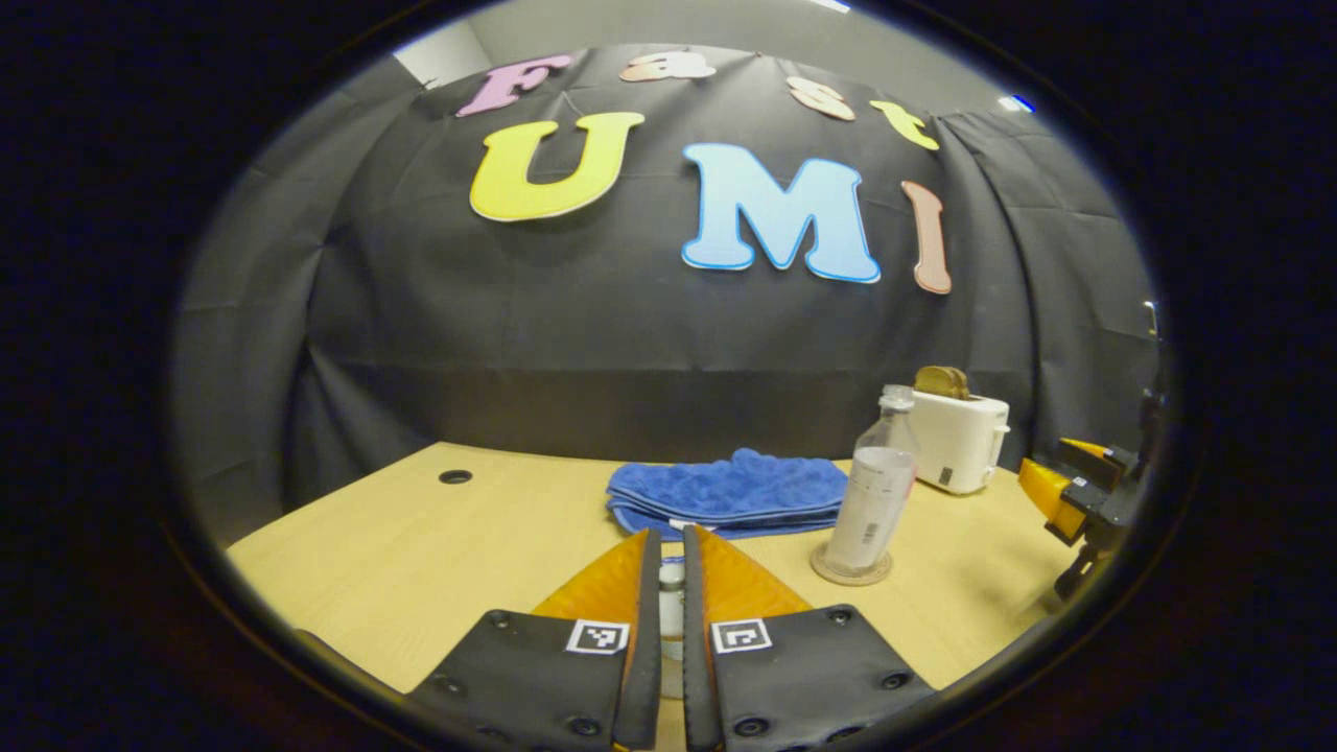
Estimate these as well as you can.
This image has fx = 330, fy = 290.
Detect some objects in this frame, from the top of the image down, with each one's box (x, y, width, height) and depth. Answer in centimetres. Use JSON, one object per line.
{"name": "yellow letter U", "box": [470, 112, 174, 109], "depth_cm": 47.1}
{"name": "blue letter M", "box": [682, 143, 199, 140], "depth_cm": 50.5}
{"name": "clear plastic bottle", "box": [822, 385, 98, 193], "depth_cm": 21.0}
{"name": "blue towel", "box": [607, 449, 240, 91], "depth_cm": 40.0}

